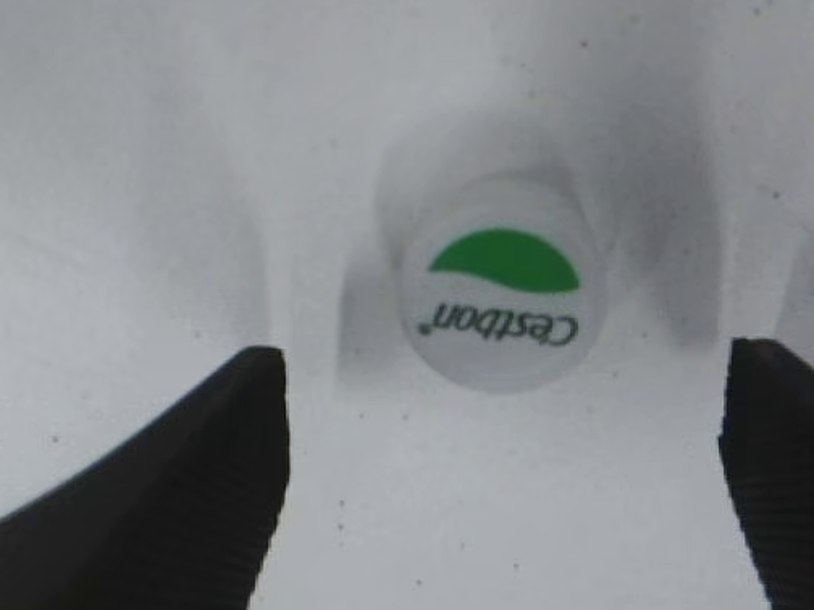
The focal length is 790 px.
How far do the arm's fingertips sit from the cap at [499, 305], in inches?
0.8
